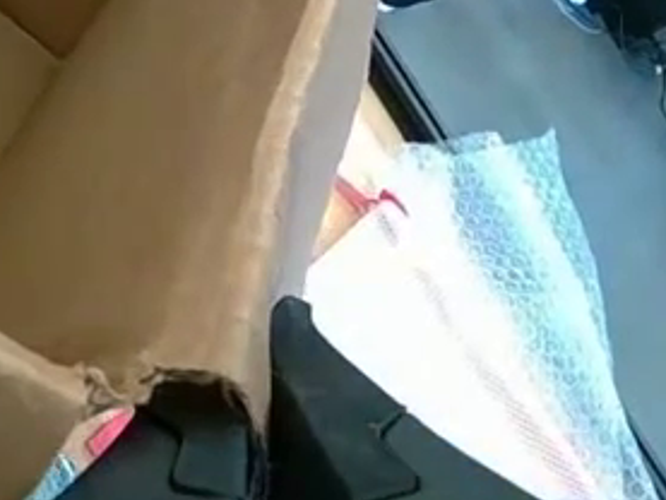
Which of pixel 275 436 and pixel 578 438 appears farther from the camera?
pixel 578 438

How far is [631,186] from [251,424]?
8.950ft

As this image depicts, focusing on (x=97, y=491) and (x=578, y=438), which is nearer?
(x=97, y=491)

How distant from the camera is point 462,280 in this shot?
19.96 inches

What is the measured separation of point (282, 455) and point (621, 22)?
3194mm

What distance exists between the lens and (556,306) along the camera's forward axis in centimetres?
53.8

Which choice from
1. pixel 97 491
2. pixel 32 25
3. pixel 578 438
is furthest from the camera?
pixel 578 438

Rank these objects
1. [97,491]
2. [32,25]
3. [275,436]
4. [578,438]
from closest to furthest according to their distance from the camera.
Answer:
[97,491], [275,436], [32,25], [578,438]

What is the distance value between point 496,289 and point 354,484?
1.523 feet

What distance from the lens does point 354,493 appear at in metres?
0.06

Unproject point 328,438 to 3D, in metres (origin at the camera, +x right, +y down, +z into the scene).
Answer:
(-0.001, 0.017, 0.072)

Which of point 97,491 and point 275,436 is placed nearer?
point 97,491

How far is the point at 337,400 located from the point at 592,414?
48.0cm

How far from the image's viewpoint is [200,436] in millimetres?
68

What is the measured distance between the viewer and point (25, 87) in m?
0.33

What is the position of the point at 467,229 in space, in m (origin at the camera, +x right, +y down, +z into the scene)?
(0.084, -0.014, 0.527)

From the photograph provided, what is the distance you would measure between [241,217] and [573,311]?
0.48m

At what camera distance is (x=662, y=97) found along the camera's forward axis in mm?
3088

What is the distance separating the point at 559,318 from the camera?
535 millimetres

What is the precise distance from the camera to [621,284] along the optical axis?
2.35 m

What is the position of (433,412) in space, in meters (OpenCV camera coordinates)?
(0.054, 0.090, 0.457)

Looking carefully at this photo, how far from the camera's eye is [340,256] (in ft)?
1.50

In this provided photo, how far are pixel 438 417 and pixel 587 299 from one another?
157 mm
